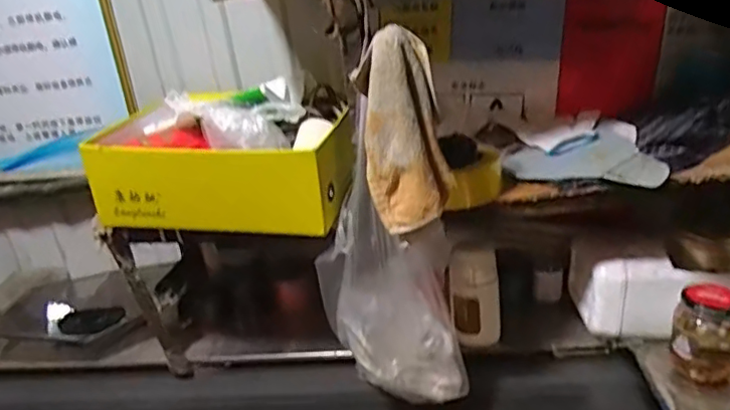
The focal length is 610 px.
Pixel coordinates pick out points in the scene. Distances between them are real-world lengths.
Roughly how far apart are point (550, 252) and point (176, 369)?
0.66 m

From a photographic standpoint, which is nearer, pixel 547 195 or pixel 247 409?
pixel 547 195

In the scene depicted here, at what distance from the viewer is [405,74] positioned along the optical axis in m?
0.68

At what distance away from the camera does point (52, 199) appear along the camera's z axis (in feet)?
3.81

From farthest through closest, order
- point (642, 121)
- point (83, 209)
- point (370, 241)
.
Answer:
point (83, 209) → point (642, 121) → point (370, 241)

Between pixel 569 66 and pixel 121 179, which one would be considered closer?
pixel 121 179

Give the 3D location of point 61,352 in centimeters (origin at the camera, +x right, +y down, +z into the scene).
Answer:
(-54.5, 26.5, 110.0)

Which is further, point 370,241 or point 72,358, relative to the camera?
point 72,358

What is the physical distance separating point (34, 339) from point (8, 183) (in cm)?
30.7

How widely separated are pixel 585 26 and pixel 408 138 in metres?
0.47

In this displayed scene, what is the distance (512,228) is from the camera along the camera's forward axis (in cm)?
105.2

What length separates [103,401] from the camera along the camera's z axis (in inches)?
39.76

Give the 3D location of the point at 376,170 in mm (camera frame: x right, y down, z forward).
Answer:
(13, -40, 698)

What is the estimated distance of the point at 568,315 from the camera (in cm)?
106.6

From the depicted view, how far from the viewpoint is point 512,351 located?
3.123 ft

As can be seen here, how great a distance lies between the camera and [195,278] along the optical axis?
3.661 ft

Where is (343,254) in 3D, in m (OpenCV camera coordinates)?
(-0.028, 0.064, 0.783)

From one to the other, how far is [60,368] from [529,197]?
81.5 centimetres

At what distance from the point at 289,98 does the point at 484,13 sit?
339 millimetres

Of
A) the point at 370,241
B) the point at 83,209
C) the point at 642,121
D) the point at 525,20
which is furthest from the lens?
the point at 83,209

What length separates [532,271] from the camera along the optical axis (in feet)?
3.51

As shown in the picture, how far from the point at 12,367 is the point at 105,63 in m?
0.65

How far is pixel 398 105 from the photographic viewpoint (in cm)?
67.9
